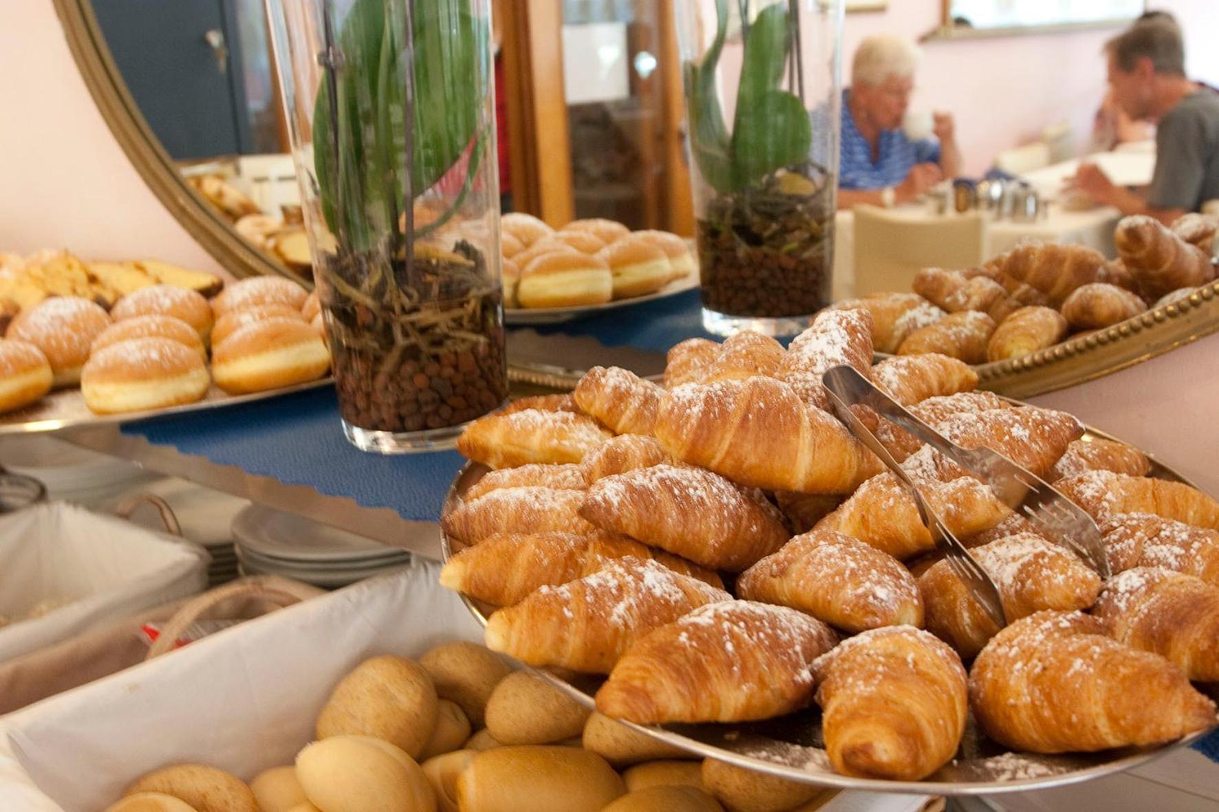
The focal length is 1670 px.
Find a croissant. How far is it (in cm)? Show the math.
Pixel: (545, 562)
Edges: (440, 572), (713, 572)
Span in the image = 713 − 440 = 273 px
True span ≈ 12.4 cm
Depth = focal length × true span / span in the image = 1670 × 12.4 / 273 = 75.9 cm
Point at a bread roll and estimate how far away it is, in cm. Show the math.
Pixel: (383, 705)
Edges: (318, 715), (435, 698)
Span in the image = √((435 − 318)² + (715 − 698)²) = 118 px
True span ≈ 6.8 cm
Depth = focal length × true span / span in the image = 1670 × 6.8 / 118 = 96.2 cm
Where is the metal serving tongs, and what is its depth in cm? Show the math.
Pixel: (934, 524)
Edges: (829, 370), (1005, 624)
Span in the image = √((1005 − 829)² + (624 − 370)²) = 309 px
True span ≈ 13.5 cm
Depth = focal length × true span / span in the image = 1670 × 13.5 / 309 = 73.0 cm
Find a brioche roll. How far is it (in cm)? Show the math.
Pixel: (143, 377)
Edges: (80, 383), (206, 370)
Span in the image = √((206 − 80)² + (383 − 370)²) = 127 px
True span ≈ 8.5 cm
Depth = focal length × true span / span in the image = 1670 × 8.5 / 127 = 111.8 cm
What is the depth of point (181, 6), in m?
1.52
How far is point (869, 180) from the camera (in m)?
1.07
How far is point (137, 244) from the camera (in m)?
1.58
